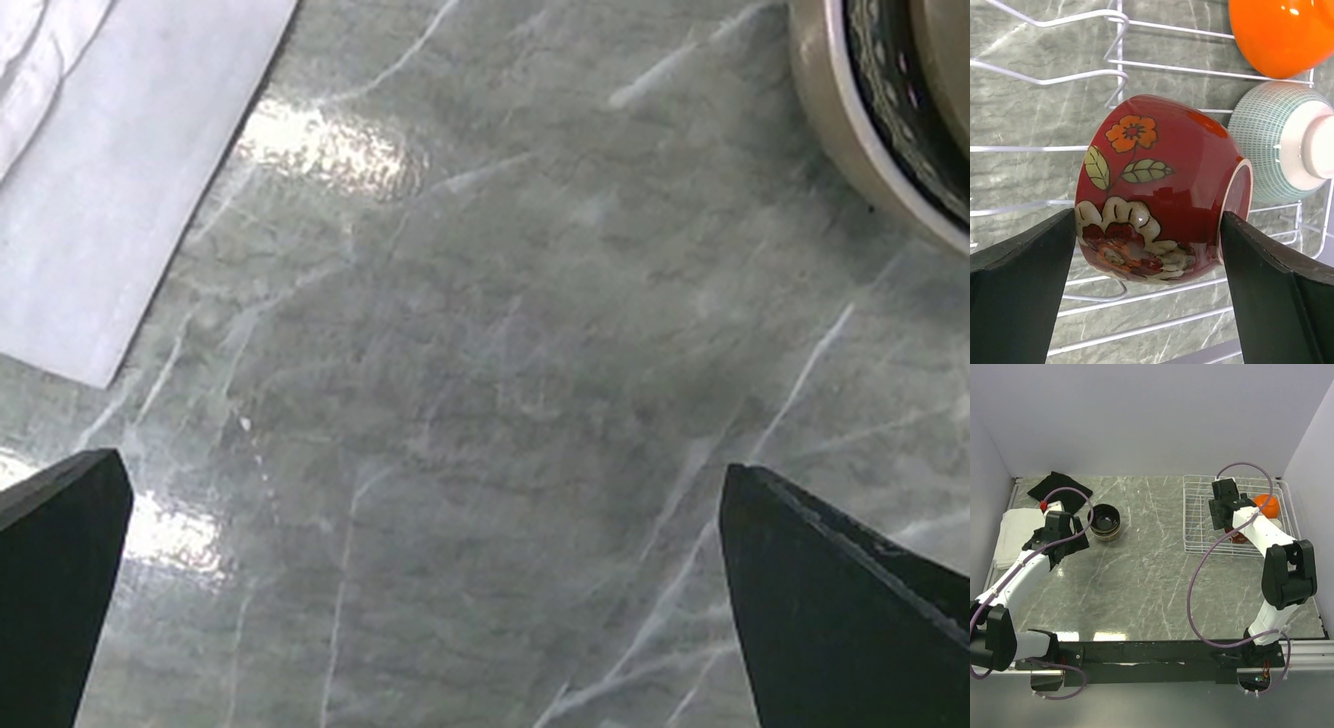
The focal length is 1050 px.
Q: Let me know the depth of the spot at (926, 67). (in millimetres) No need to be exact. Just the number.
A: 172
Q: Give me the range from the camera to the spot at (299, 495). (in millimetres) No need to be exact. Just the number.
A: 249
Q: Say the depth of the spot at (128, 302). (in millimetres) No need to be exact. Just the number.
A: 233
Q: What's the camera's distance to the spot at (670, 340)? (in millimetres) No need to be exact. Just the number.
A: 256
